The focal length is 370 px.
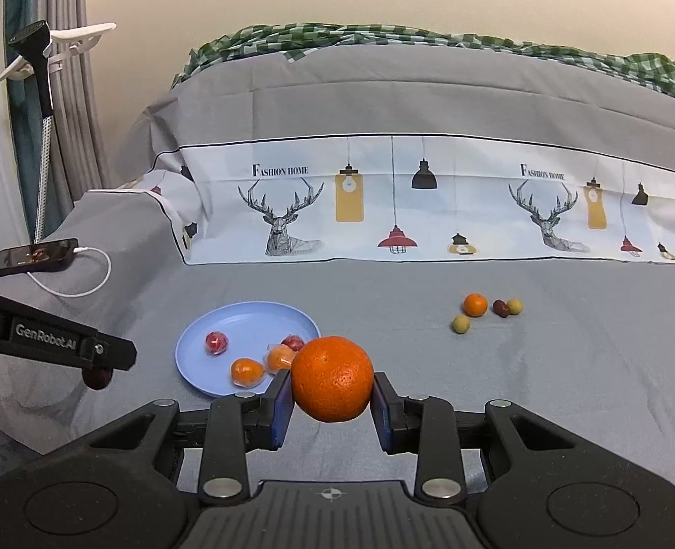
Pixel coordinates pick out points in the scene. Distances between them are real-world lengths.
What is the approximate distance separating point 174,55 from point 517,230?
103.0cm

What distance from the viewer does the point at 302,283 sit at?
2.144 ft

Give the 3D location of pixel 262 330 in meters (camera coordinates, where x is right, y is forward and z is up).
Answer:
(-0.108, 0.524, -0.080)

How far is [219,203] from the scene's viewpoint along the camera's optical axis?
787 millimetres

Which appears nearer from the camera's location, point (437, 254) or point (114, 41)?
point (437, 254)

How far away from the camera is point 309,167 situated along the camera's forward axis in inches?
31.35

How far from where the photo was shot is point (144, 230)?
59.3 cm

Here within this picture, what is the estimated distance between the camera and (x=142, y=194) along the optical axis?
639mm

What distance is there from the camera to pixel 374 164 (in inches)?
30.80

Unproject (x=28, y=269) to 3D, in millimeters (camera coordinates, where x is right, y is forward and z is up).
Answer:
(-429, 384, 14)

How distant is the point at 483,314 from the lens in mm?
545

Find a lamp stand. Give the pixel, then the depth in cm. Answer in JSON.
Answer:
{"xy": [45, 124], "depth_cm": 64.9}

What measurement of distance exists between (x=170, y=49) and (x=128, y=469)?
115.2cm

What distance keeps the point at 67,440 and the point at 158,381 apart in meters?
0.153

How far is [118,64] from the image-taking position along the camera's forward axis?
884 mm

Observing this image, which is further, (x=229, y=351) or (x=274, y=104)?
(x=274, y=104)

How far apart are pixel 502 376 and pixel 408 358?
12.7 cm

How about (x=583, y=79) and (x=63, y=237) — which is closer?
(x=63, y=237)
